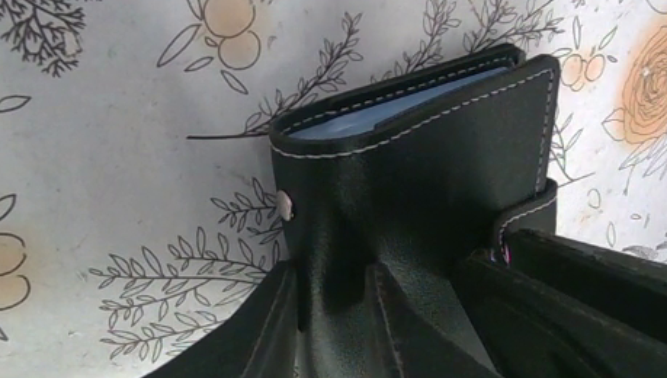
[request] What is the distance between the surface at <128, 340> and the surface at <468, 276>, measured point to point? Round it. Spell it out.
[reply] Eight centimetres
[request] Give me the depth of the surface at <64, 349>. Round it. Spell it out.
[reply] Thirteen centimetres
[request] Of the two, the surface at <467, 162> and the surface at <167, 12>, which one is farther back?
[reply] The surface at <467, 162>
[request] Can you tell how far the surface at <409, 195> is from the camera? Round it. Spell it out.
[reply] Fourteen centimetres
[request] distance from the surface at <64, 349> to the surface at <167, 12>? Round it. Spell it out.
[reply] Seven centimetres
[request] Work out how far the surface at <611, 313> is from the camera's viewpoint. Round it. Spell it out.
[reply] Fourteen centimetres
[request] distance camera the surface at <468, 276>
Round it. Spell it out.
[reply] Fifteen centimetres
